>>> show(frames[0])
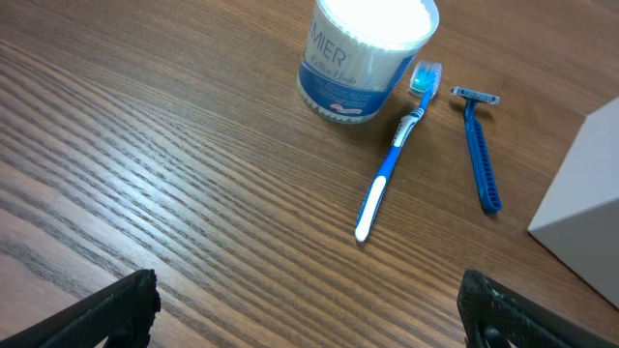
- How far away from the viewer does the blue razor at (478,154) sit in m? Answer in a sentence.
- The blue razor at (478,154) lies at roughly 0.252 m from the camera.
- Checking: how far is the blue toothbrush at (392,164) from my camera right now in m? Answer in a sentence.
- The camera sees the blue toothbrush at (392,164) at a depth of 0.227 m.
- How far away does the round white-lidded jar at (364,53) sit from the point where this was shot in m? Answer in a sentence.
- The camera is separated from the round white-lidded jar at (364,53) by 0.190 m.
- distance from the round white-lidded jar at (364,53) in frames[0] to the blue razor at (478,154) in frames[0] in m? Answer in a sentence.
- Taking depth into account, the round white-lidded jar at (364,53) in frames[0] and the blue razor at (478,154) in frames[0] are 0.134 m apart.
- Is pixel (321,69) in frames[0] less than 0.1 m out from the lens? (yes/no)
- No.
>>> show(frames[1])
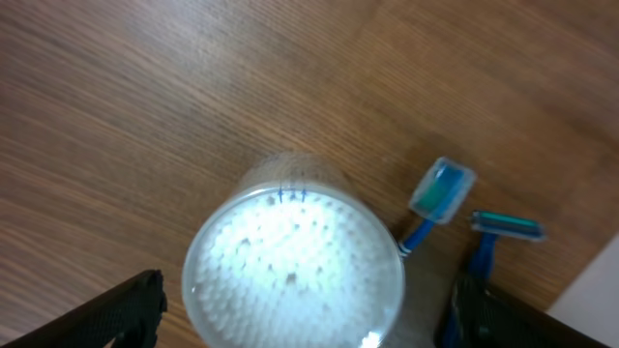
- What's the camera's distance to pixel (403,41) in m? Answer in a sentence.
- Measured from the camera, pixel (403,41) is 0.173 m away.
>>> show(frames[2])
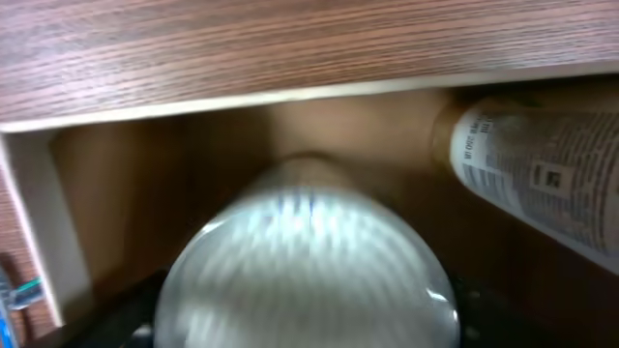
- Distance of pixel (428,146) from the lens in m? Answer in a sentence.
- The distance from the camera to pixel (428,146) is 0.172 m.
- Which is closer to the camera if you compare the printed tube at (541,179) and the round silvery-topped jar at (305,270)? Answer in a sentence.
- Of the printed tube at (541,179) and the round silvery-topped jar at (305,270), the lower depth value goes to the round silvery-topped jar.
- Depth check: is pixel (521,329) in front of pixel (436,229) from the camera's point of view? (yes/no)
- Yes.
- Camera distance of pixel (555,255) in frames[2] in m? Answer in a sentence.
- The distance between the lens and pixel (555,255) in frames[2] is 0.151 m.
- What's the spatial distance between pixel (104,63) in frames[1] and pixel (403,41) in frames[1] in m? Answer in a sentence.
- The direct distance between pixel (104,63) in frames[1] and pixel (403,41) in frames[1] works out to 0.165 m.
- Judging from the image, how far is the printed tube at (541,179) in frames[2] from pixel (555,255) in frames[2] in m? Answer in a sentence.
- From the printed tube at (541,179) in frames[2] to pixel (555,255) in frames[2] it is 0.086 m.
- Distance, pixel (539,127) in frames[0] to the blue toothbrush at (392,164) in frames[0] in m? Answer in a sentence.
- Measured in 3D, the distance from pixel (539,127) in frames[0] to the blue toothbrush at (392,164) in frames[0] is 0.182 m.
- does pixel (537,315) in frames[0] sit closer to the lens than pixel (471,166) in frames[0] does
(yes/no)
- Yes.
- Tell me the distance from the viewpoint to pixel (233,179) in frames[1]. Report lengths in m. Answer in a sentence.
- Seen from the camera, pixel (233,179) in frames[1] lies at a depth of 0.189 m.
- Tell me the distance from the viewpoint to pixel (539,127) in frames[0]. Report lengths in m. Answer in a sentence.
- The range from the camera to pixel (539,127) in frames[0] is 0.300 m.
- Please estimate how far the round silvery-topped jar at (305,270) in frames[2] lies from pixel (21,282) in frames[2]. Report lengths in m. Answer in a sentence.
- From the round silvery-topped jar at (305,270) in frames[2] to pixel (21,282) in frames[2] it is 0.205 m.
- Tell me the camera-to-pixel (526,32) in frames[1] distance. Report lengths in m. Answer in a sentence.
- The camera sees pixel (526,32) in frames[1] at a depth of 0.174 m.
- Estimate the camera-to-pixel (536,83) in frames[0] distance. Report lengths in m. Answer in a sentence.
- Along the camera's viewing axis, pixel (536,83) in frames[0] is 0.334 m out.
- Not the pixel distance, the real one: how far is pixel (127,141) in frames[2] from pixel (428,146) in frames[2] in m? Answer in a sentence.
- Pixel (127,141) in frames[2] and pixel (428,146) in frames[2] sit about 0.143 m from each other.
